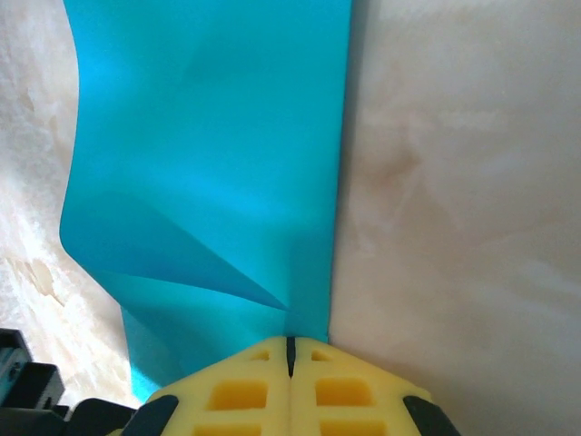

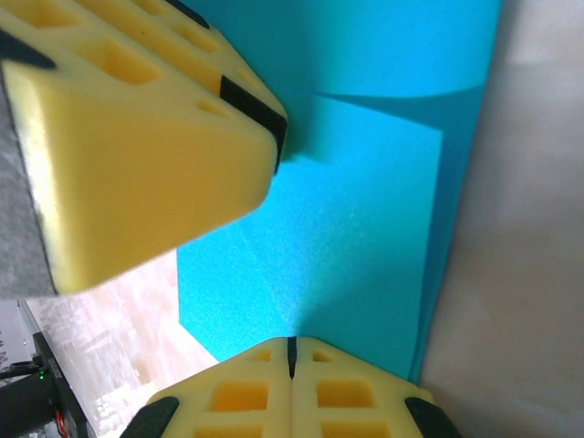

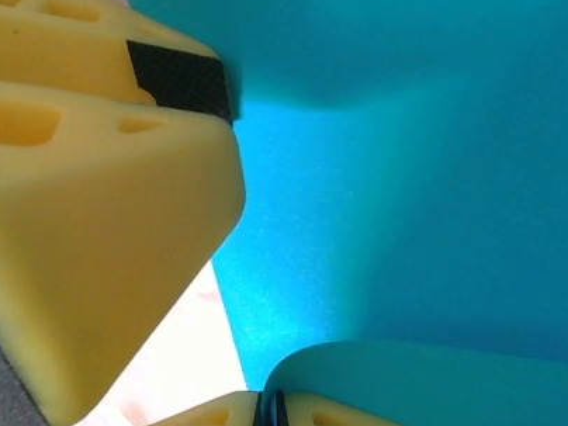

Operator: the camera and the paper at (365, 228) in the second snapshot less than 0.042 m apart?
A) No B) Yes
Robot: A) No
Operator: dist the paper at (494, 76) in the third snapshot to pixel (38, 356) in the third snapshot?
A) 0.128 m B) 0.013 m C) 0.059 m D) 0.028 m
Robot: C) 0.059 m
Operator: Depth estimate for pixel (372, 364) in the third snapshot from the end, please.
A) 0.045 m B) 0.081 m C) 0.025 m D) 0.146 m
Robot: B) 0.081 m
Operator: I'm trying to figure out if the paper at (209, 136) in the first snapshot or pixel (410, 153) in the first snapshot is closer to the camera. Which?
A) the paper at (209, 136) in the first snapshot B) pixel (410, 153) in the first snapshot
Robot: B) pixel (410, 153) in the first snapshot
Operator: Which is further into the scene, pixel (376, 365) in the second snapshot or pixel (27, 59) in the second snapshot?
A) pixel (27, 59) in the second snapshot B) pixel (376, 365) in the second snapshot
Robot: B) pixel (376, 365) in the second snapshot
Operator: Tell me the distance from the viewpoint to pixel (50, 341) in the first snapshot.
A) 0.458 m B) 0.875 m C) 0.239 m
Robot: C) 0.239 m
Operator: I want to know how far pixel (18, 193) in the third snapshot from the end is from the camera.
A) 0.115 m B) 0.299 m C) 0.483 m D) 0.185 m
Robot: D) 0.185 m
